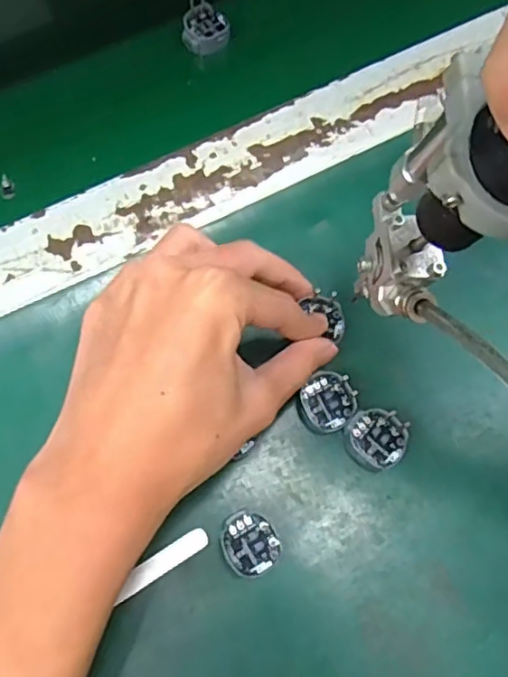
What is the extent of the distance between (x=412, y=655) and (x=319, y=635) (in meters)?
0.042

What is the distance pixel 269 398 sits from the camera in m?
0.257

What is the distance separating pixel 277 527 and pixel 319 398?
2.52 inches

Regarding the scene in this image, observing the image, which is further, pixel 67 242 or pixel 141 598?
pixel 67 242

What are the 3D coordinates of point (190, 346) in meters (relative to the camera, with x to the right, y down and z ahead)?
(-0.023, 0.003, 0.227)

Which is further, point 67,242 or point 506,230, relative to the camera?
point 67,242

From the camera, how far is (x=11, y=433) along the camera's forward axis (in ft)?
0.959

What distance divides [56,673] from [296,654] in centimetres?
11.2

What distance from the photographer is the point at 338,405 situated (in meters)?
0.300

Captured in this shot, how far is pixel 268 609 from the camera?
275mm

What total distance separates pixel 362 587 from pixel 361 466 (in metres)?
0.054

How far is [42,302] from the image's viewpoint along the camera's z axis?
31.4 cm

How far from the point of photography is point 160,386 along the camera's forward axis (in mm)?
223

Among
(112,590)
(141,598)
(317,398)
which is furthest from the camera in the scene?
(317,398)

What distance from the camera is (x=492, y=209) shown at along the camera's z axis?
0.549 ft

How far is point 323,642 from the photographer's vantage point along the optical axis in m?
0.272

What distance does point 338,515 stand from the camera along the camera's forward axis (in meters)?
0.290

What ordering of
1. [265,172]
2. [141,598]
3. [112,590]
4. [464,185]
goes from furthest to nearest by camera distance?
[265,172] > [141,598] > [112,590] > [464,185]

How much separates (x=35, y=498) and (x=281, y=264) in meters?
0.150

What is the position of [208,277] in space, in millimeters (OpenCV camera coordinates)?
(-17, -23, 232)

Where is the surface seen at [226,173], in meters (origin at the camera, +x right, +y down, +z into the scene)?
(-0.015, -0.091, 0.346)

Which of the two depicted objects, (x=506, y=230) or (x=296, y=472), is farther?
(x=296, y=472)

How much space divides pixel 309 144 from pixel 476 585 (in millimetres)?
244
